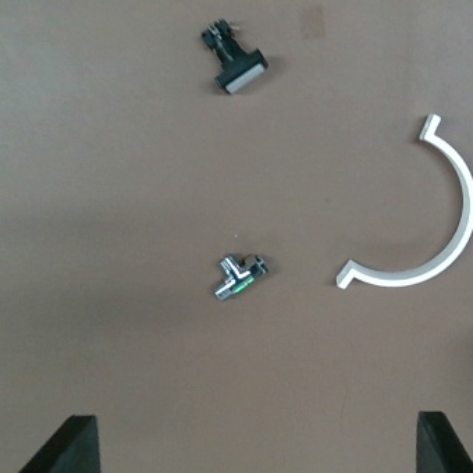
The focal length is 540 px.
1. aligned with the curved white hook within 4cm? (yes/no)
no
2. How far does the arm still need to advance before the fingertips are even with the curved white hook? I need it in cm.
38.2
